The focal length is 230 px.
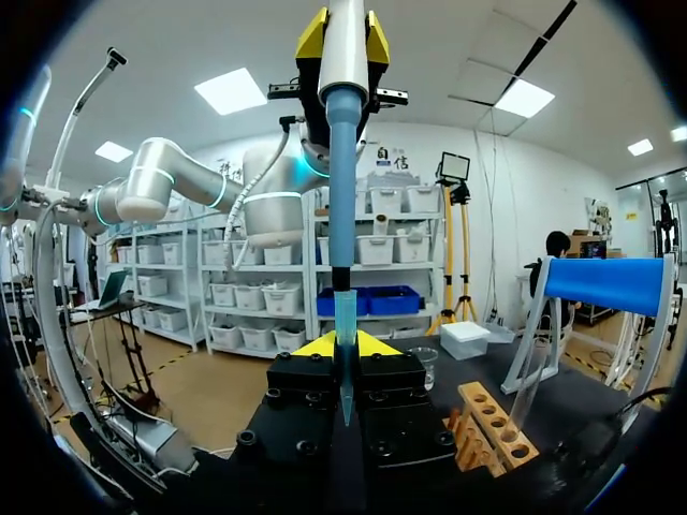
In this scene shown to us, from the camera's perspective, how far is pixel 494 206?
2304 mm

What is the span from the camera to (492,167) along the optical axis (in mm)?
2313

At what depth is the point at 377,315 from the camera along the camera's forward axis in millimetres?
1794

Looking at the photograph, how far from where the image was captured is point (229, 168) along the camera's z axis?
98.59 inches

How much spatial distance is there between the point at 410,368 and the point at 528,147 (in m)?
3.808

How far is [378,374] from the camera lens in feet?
0.256

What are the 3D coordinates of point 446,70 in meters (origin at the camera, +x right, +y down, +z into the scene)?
(0.867, -1.597, 1.386)

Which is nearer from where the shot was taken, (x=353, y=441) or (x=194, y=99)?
(x=353, y=441)

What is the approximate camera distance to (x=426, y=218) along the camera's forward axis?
6.007 ft

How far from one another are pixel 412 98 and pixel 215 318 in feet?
10.621

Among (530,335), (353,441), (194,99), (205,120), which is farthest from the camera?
(205,120)

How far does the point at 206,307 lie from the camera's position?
1953 mm

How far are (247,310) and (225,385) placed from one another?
74.1cm

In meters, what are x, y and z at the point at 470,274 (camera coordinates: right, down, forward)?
(1.382, 0.265, 2.282)

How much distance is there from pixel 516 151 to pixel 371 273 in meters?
2.686

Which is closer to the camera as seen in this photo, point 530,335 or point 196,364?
point 530,335

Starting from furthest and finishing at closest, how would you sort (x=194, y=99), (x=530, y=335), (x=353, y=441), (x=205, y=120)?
(x=205, y=120)
(x=194, y=99)
(x=530, y=335)
(x=353, y=441)

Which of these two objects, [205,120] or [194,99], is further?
[205,120]

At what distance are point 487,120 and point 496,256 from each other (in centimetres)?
170.3

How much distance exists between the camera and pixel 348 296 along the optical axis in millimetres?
104

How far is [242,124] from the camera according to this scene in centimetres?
225.4

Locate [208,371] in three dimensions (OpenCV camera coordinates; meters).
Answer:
(-1.274, 1.109, 1.564)

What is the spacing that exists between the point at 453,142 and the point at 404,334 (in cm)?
229.9
